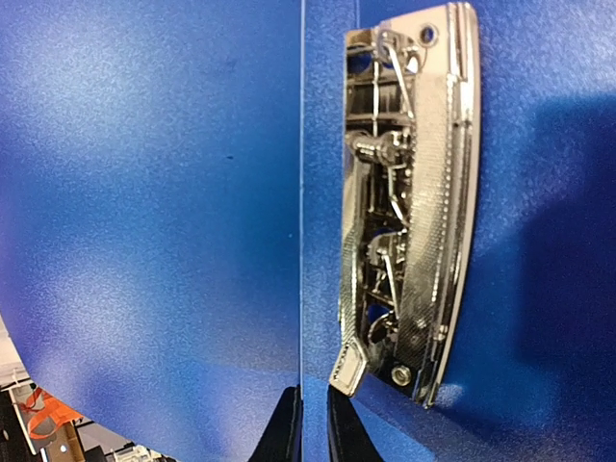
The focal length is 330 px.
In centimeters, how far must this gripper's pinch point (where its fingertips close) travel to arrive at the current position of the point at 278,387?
3.7

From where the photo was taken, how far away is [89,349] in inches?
5.85

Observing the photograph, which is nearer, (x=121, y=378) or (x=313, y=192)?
(x=313, y=192)

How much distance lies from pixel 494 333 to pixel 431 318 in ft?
0.05

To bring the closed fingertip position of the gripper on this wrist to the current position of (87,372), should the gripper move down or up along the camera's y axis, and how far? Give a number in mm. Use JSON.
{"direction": "down", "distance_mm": 33}

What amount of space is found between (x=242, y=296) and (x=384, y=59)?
0.09 m

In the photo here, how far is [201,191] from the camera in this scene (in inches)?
4.35

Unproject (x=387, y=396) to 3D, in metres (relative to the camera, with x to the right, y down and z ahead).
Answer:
(0.024, 0.052, 0.092)

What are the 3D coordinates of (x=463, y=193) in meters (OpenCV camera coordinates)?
(0.032, -0.008, 0.064)

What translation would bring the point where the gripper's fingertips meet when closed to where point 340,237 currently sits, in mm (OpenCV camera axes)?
(8, -51, 3)

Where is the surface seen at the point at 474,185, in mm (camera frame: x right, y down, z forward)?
(35, -9, 62)

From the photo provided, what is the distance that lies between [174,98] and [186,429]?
0.16m

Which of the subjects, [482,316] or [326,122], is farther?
[326,122]

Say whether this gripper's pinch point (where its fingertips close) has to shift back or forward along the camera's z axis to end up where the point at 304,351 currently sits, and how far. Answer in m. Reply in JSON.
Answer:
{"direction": "forward", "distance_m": 0.021}

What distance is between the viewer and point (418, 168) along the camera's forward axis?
0.07m

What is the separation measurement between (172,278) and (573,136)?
13.5 cm

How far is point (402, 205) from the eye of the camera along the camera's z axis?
75 mm

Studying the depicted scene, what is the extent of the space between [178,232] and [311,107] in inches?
2.61

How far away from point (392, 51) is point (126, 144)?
10.3 centimetres

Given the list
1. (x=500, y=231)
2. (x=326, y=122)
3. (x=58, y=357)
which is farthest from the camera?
(x=58, y=357)

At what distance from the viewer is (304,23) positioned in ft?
0.29

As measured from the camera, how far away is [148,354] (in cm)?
13.8

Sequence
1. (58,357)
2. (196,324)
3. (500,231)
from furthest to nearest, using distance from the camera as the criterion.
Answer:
1. (58,357)
2. (196,324)
3. (500,231)

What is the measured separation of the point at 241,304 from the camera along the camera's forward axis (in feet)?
0.39

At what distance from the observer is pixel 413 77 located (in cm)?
6.6

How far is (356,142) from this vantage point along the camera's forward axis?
0.08 metres

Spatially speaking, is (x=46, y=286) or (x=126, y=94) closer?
(x=126, y=94)
